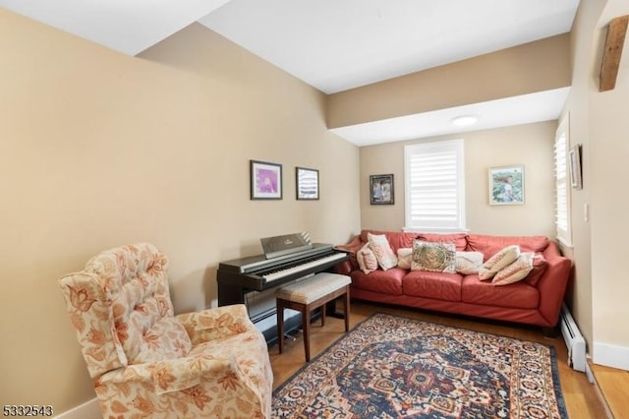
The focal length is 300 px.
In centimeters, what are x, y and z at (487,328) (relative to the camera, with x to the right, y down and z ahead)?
(175, 119, 301)

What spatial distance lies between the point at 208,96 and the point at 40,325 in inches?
75.1

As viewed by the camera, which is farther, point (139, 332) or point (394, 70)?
point (394, 70)

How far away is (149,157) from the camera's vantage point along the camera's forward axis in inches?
83.1

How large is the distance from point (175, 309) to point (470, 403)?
2.13m

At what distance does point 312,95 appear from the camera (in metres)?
3.74

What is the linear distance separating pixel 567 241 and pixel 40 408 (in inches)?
166

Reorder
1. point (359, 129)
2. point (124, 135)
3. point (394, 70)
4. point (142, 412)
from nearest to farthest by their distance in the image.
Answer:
point (142, 412)
point (124, 135)
point (394, 70)
point (359, 129)

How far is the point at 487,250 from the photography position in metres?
3.65

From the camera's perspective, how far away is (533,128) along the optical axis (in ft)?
12.1

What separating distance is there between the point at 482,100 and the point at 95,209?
3.48 metres

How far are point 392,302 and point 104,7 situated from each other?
11.5 ft

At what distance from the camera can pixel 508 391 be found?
2004 mm

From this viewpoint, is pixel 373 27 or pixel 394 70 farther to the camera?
pixel 394 70

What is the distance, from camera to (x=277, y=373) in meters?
2.32

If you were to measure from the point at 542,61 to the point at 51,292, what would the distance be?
4.19m

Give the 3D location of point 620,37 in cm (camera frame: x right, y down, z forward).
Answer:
(182, -102, 178)

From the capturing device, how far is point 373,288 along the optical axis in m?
3.55

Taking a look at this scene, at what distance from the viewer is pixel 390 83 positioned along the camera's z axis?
3574mm

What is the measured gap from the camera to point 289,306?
261cm

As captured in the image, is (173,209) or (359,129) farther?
(359,129)

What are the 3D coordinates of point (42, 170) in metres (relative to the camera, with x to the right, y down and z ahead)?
(-1.50, -0.21, 1.65)

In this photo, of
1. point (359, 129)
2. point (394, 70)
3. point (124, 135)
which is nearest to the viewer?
point (124, 135)
